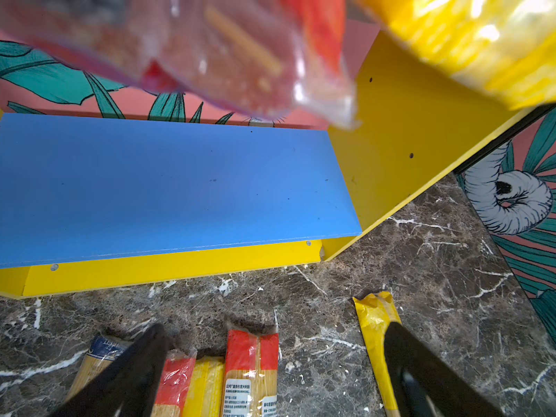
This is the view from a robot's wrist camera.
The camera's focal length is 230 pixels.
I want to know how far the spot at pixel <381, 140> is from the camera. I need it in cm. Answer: About 31.8 cm
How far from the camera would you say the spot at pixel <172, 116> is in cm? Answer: About 43.9 cm
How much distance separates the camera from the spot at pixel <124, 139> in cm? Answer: About 33.4 cm
